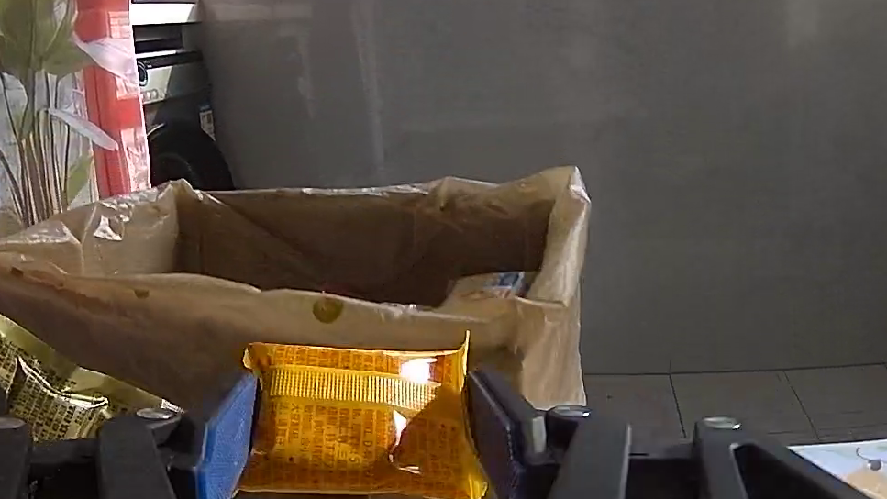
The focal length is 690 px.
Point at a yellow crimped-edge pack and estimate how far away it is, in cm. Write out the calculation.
Position in the image: (346, 421)
Opposite edges: (363, 493), (368, 350)
Size in pixels = √((368 − 363)² + (493 − 350)²) = 143 px
Actual size ≈ 2.9 cm
Distance from the camera = focal length × actual size / size in pixels = 690 × 2.9 / 143 = 14.0 cm
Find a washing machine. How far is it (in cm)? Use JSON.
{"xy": [168, 28], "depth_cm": 150.1}
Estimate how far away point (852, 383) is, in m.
1.276
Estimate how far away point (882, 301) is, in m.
1.283
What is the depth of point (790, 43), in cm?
123.2
